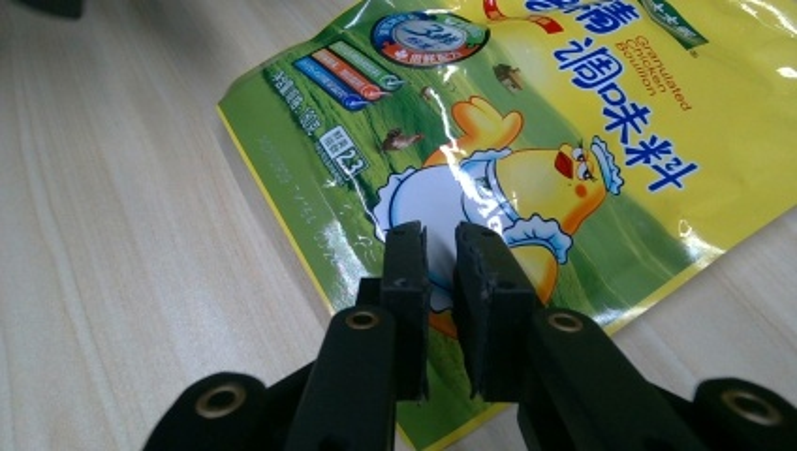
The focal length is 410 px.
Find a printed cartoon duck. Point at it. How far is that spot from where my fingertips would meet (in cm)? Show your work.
Where the fingertips would meet: at (429, 256), depth ≈ 11.2 cm
Printed cartoon duck: at (527, 192), depth ≈ 11.6 cm
Forward = object depth − fingertip depth = 11.6 − 11.2 = 0.4 cm
Right of the fingertips ≈ 2.8 cm
Down from the fingertips ≈ -1.8 cm
Distance = √(forward² + right² + down²) = √(0.4² + 2.8² + (-1.8)²) = 3.4 cm
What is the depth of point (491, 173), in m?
0.12
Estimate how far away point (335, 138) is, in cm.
12.7
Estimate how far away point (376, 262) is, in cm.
9.9
